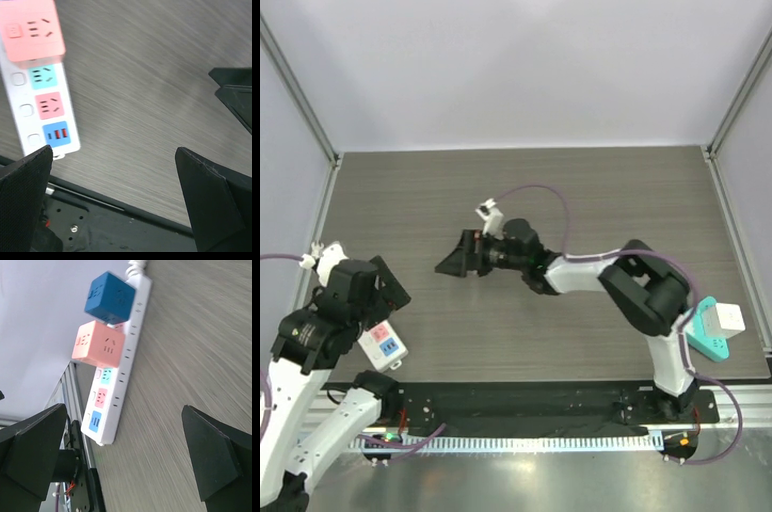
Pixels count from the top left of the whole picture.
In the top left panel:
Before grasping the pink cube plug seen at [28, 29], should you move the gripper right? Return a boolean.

false

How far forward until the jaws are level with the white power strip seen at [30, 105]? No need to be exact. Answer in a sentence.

In the gripper's forward direction, the gap from the tips to the white power strip seen at [30, 105] measures 5 in.

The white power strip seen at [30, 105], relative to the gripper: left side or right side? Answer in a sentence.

To grasp the white power strip seen at [30, 105], the jaws have to slide left.

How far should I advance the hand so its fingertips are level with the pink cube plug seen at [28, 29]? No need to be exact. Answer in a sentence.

The approach depth from the fingertips to the pink cube plug seen at [28, 29] is about 5 in.

